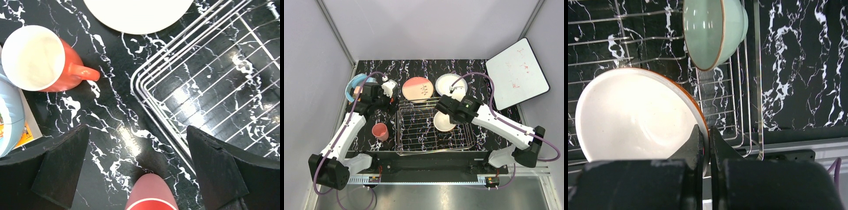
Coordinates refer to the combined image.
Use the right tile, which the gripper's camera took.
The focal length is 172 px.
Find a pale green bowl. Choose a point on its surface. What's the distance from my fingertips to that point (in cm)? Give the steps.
Where the fingertips would meet: pixel (707, 129), depth ≈ 14.9 cm
Pale green bowl: pixel (714, 31), depth ≈ 21.9 cm
Ahead = object depth - fingertip depth = 21.9 - 14.9 = 7.0 cm
Right of the fingertips ≈ 0.8 cm
Down from the fingertips ≈ -11.7 cm
Straight-line distance = sqrt(ahead^2 + right^2 + down^2) = sqrt(7.0^2 + 0.8^2 + (-11.7)^2) = 13.7 cm
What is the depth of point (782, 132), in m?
0.389
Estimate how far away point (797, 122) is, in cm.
38.5
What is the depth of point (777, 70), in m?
0.347
